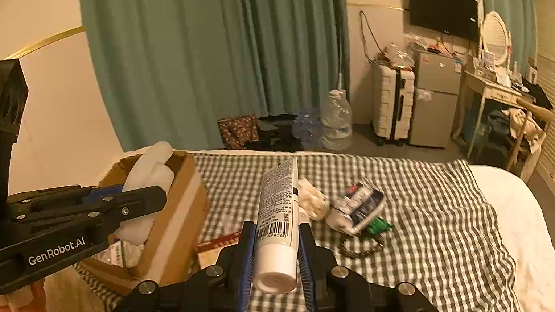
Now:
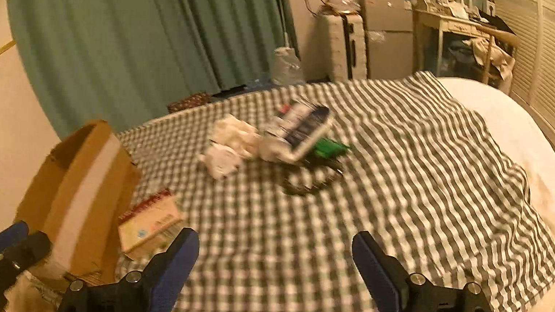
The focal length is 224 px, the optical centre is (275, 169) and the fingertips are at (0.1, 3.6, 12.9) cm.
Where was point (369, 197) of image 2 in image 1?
[397, 269]
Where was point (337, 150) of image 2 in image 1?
[382, 228]
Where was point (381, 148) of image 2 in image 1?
[413, 232]
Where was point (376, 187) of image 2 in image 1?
[403, 262]
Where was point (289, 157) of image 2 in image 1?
[350, 230]
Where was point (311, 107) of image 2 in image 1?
[371, 190]
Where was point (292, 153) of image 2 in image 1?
[353, 228]
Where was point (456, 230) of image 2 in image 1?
[450, 301]
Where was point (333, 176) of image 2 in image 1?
[375, 247]
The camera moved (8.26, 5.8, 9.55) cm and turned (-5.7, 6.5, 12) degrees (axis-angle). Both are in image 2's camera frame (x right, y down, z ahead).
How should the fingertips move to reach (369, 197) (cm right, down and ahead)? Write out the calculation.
Same point in image 1: (397, 269)
Lens distortion: too large to triangulate
Depth by eye ≈ 24.6 cm
Right of the camera ≈ 11.0 cm
Down from the camera ≈ 3.3 cm
Offset = (right, down, depth) - fingertips = (11.0, 3.3, 24.6) - (0.1, 3.6, 12.9) = (10.9, -0.3, 11.7) cm
Between the fingers? no
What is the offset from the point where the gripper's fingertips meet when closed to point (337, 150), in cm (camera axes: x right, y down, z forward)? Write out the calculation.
Same point in image 1: (382, 228)
Lens distortion: too large to triangulate
Depth by eye ≈ 30.5 cm
Right of the camera ≈ 8.6 cm
Down from the camera ≈ -2.7 cm
Offset = (right, down, depth) - fingertips = (8.6, -2.7, 30.5) - (0.1, 3.6, 12.9) = (8.5, -6.3, 17.6) cm
Between the fingers? no
